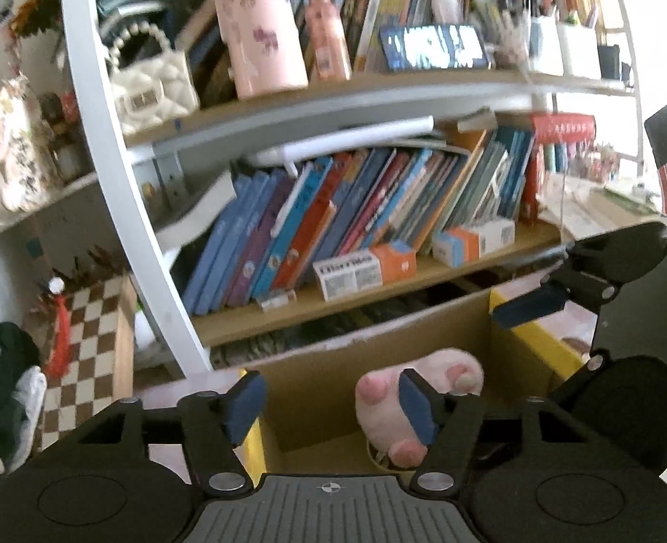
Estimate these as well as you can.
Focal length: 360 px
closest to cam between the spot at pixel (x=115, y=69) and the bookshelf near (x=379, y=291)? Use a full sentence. Depth-wise, of the spot at pixel (x=115, y=69) and the bookshelf near (x=379, y=291), the nearer is the spot at pixel (x=115, y=69).
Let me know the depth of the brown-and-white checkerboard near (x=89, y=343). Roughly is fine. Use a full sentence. In this image, the depth of the brown-and-white checkerboard near (x=89, y=343) is roughly 0.38 m.
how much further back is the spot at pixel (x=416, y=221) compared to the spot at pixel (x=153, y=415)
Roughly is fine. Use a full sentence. The depth of the spot at pixel (x=416, y=221) exceeds that of the spot at pixel (x=153, y=415) by 0.48 m.
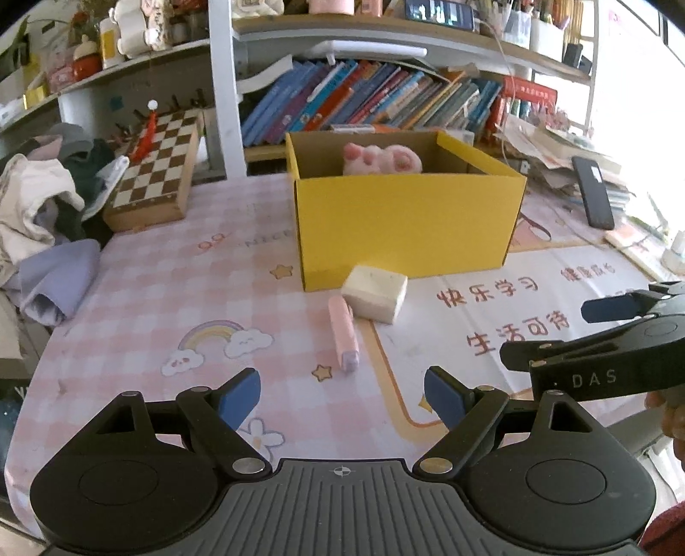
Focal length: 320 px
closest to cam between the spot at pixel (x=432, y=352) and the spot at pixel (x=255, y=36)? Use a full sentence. Depth-wise, of the spot at pixel (x=432, y=352) and the spot at pixel (x=255, y=36), the nearer is the spot at pixel (x=432, y=352).
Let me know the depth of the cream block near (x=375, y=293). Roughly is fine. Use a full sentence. In this image, the depth of the cream block near (x=375, y=293) is roughly 0.28 m.
